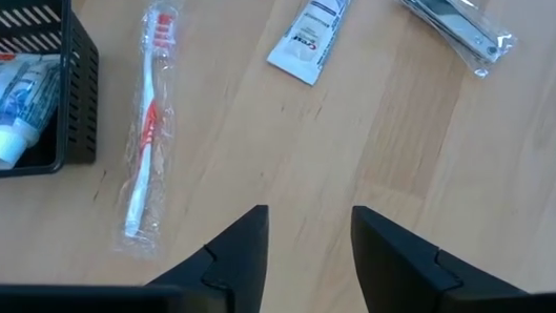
1. Quick one: depth of the spot at (x=548, y=139)?
Approximately 21.4 cm.
2. From where this photo was taken, how far away is the wrapped toothbrush at (x=146, y=126)?
That's 23.2 cm.
3. Please report the distance between the lens and the spot at (x=269, y=167).
The camera is 22.6 cm from the spot at (x=269, y=167).
4. Please report the distance between the lens and the spot at (x=212, y=57).
24.3 cm from the camera.
5. Estimate how far from the lens the spot at (x=273, y=166) is.
Approximately 22.6 cm.
6. Tell me the distance from the viewpoint to the spot at (x=289, y=167).
It's 22.5 cm away.
7. From the wrapped toothbrush at (x=146, y=126), how far is the spot at (x=548, y=139)?
Estimated: 26.2 cm.
